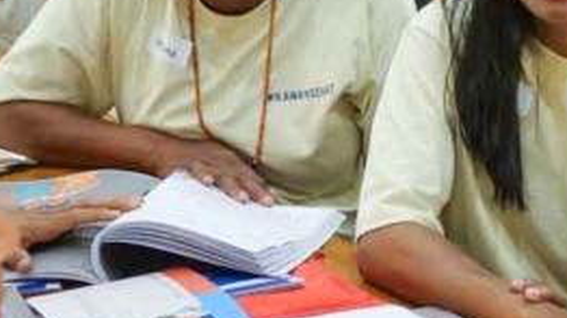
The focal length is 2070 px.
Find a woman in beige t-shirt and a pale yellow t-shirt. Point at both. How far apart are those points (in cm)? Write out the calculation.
Woman in beige t-shirt: pixel (563, 107), depth ~ 236.1 cm
Pale yellow t-shirt: pixel (154, 50), depth ~ 269.4 cm
Difference across the image ~ 48.5 cm
Depth difference = 269.4 - 236.1 = 33.3 cm
Straight-line distance = sqrt(difference across the image**2 + depth difference**2) = sqrt(48.5**2 + 33.3**2) = 58.8 cm
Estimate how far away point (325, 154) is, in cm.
267.3
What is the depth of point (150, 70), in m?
2.708
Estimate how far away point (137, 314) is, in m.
2.021
